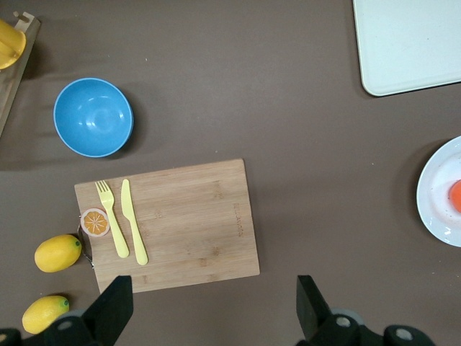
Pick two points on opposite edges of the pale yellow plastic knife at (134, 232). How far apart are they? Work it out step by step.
Physical span ≈ 16.6 cm
Edge pixels: (122, 183), (142, 264)
Apparent span = √((142 - 122)² + (264 - 183)²) = 83 px
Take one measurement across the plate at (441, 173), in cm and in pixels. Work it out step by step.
Physical span ≈ 17.2 cm
Edge pixels: (438, 150), (438, 238)
Apparent span = 238 - 150 = 88 px
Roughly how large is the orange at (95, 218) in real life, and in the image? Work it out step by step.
Physical span ≈ 5.5 cm
Edge pixels: (95, 208), (95, 236)
Apparent span = 236 - 208 = 28 px
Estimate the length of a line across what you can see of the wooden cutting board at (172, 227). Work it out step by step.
Physical span ≈ 32.2 cm
Edge pixels: (90, 240), (251, 216)
Apparent span = √((251 - 90)² + (240 - 216)²) = 163 px
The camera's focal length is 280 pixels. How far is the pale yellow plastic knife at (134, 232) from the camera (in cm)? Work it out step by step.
Distance from the camera = focal length × physical span / apparent span = 280 × 16.6 / 83 = 56.0 cm
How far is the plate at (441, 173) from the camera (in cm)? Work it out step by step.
Distance from the camera = focal length × physical span / apparent span = 280 × 17.2 / 88 = 54.7 cm
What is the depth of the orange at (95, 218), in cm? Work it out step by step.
Distance from the camera = focal length × physical span / apparent span = 280 × 5.5 / 28 = 55.0 cm
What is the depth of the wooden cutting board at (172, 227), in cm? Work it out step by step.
Distance from the camera = focal length × physical span / apparent span = 280 × 32.2 / 163 = 55.3 cm
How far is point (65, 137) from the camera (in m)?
0.488
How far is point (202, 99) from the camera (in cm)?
52.6
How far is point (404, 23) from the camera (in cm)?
51.0
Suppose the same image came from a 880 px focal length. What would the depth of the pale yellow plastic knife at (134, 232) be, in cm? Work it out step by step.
Distance from the camera = focal length × physical span / apparent span = 880 × 16.6 / 83 = 176.0 cm
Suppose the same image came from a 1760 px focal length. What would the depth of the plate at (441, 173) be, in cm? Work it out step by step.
Distance from the camera = focal length × physical span / apparent span = 1760 × 17.2 / 88 = 344.0 cm
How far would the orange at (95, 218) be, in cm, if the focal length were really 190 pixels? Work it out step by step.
Distance from the camera = focal length × physical span / apparent span = 190 × 5.5 / 28 = 37.3 cm
